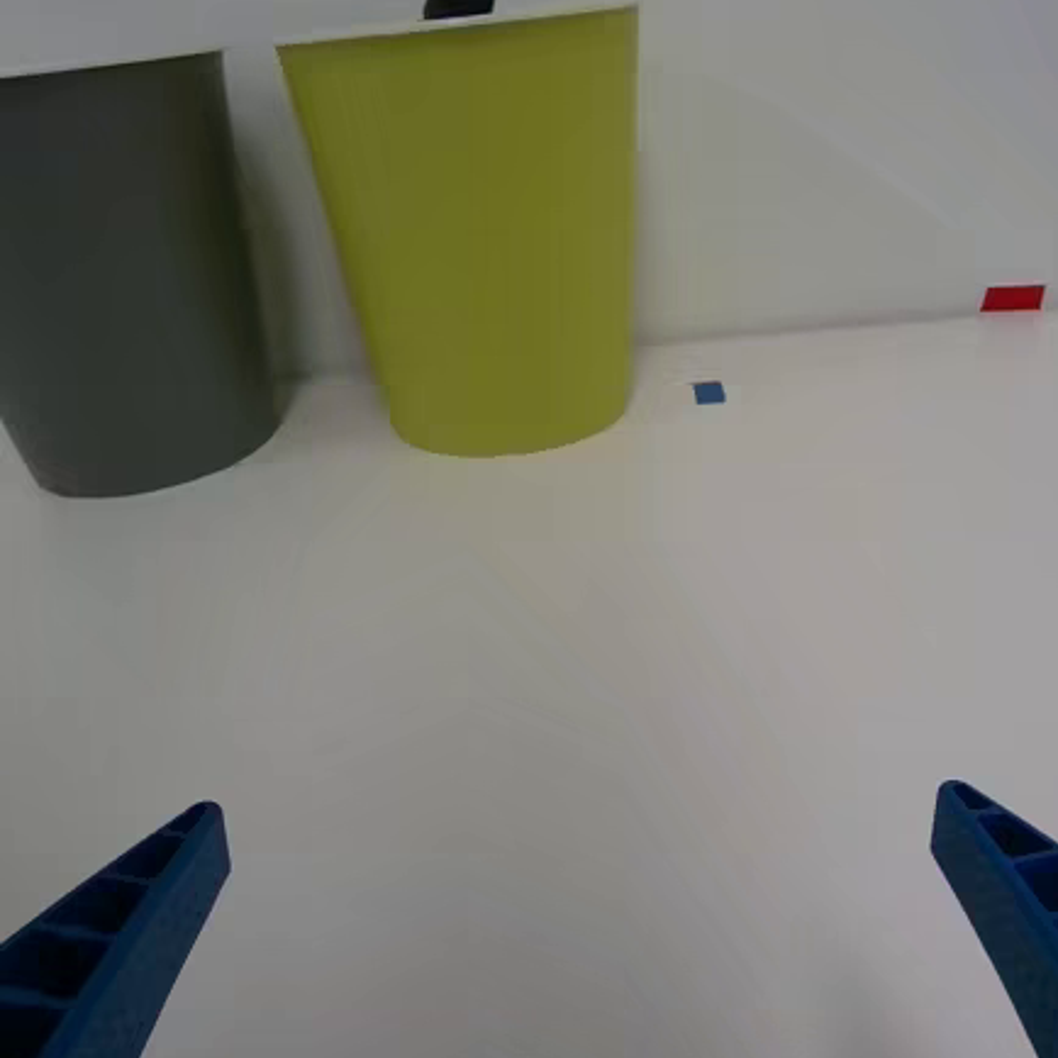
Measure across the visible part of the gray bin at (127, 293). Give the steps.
Real span ≈ 23.0 cm
Opposite edges: (89, 69), (149, 489)
Span in pixels = √((149 - 89)² + (489 - 69)²) = 424 px
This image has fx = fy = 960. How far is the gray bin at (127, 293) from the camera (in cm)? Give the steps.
Distance = focal length · real span / span in pixels = 960 · 23.0 / 424 = 52.1 cm
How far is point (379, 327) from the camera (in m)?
0.554
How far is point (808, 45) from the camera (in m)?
0.617
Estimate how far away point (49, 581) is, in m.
0.487
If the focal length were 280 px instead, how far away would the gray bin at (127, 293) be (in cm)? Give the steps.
Distance = focal length · real span / span in pixels = 280 · 23.0 / 424 = 15.2 cm
